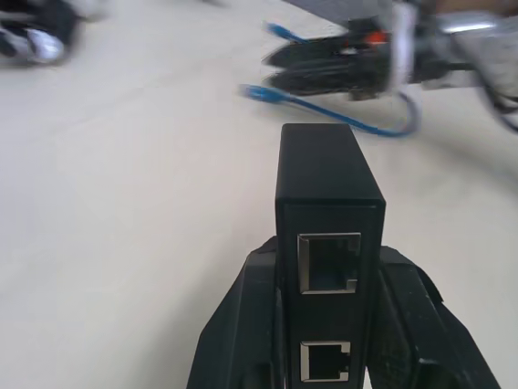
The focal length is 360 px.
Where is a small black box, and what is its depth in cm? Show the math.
Pixel: (327, 266)
Endpoints: (276, 261), (378, 261)
Apparent span = 378 - 276 = 102 px
True span ~ 2.0 cm
Distance = focal length * true span / apparent span = 360 * 2.0 / 102 = 7.1 cm
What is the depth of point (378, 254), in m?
0.071
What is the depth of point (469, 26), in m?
0.293
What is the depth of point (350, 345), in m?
0.078
